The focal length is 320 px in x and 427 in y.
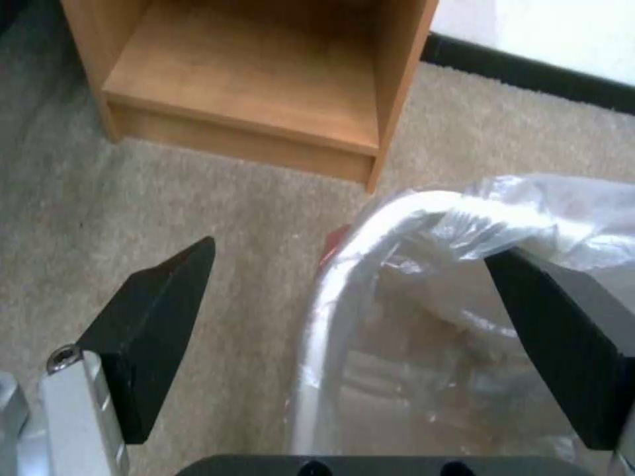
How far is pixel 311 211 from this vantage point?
1.566ft

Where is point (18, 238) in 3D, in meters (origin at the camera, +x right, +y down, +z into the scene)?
(-0.363, 0.001, 0.386)

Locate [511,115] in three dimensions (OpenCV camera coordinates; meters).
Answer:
(0.405, -0.191, 0.671)

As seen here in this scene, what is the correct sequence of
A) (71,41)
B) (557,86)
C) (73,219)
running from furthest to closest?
(557,86)
(71,41)
(73,219)

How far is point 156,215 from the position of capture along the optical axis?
431mm

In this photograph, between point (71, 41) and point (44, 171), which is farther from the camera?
point (71, 41)

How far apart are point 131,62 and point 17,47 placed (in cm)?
22.9

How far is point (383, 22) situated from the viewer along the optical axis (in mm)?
509

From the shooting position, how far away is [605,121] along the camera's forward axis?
705 mm

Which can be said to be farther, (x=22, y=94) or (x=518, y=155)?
(x=518, y=155)

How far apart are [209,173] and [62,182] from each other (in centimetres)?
18.9

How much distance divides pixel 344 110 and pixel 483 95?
1.243 ft

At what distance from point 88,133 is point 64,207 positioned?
102 mm

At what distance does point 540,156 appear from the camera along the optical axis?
0.626 metres

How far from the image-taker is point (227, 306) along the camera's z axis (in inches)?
15.78

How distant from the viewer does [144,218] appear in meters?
0.427

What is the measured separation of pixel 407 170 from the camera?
1.802 ft

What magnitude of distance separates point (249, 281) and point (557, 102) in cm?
74.1

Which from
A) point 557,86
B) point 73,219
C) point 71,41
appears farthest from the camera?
point 557,86

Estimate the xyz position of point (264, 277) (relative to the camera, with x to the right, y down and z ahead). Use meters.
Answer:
(-0.070, 0.040, 0.425)

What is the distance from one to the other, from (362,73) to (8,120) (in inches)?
20.64

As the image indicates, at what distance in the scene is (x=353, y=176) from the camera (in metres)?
0.506

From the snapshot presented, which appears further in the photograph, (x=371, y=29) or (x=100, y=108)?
(x=371, y=29)
